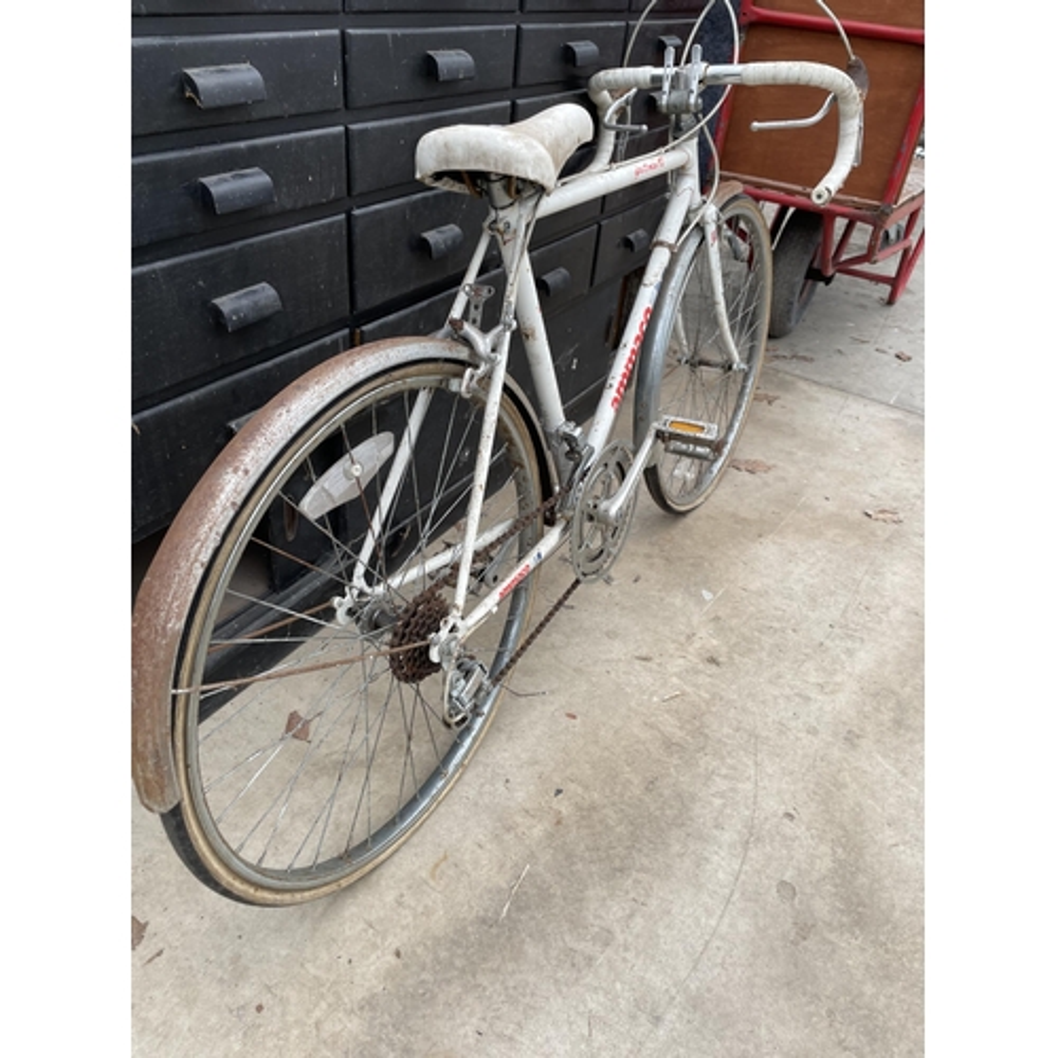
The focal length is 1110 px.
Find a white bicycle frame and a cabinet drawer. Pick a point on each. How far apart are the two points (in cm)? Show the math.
White bicycle frame: pixel (538, 343), depth ~ 126.4 cm
Cabinet drawer: pixel (551, 286), depth ~ 163.6 cm
Offset in the image plane ~ 14.7 cm
Depth offset = 163.6 - 126.4 = 37.2 cm
Distance = sqrt(offset in the image plane**2 + depth offset**2) = sqrt(14.7**2 + 37.2**2) = 40.0 cm
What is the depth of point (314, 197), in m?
1.212
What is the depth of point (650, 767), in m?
1.406
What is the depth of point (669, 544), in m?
1.799
